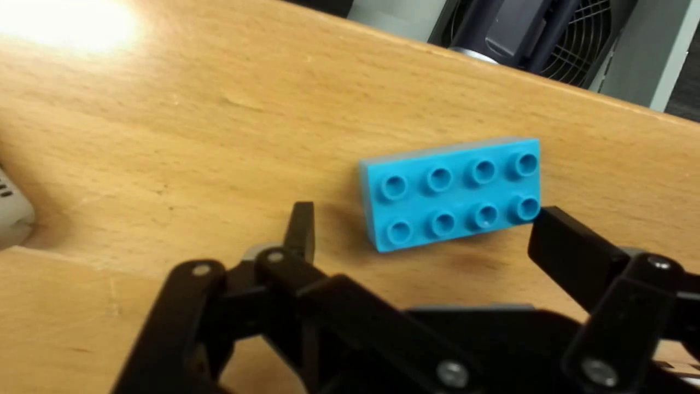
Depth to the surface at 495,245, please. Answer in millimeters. 175 millimeters
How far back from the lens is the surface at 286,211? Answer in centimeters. 16.3 centimeters
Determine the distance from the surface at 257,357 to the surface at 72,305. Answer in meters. 0.079 meters
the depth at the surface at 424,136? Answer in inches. 6.3 inches
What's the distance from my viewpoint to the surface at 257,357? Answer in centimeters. 18.2 centimeters
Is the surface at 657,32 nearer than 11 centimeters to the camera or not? no
